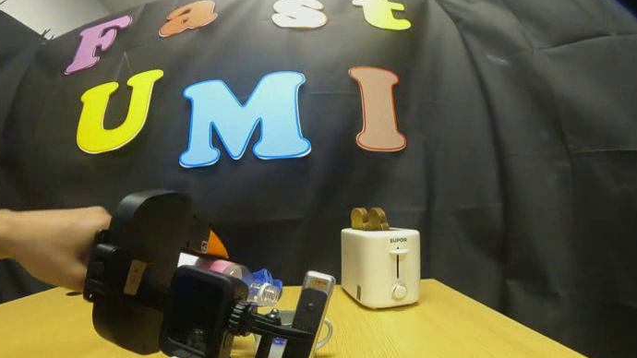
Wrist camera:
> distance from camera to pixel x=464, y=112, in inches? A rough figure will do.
Maybe 32in.
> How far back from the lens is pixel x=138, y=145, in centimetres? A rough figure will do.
It's about 73cm away.
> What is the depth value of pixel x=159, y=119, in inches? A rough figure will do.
Pixel x=159, y=119 sits about 30in away.
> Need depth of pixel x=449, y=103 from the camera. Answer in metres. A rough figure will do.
I'd estimate 0.84m.
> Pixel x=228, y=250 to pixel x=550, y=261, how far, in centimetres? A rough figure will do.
I get 81cm.
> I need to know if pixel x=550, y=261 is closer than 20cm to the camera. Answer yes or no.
no
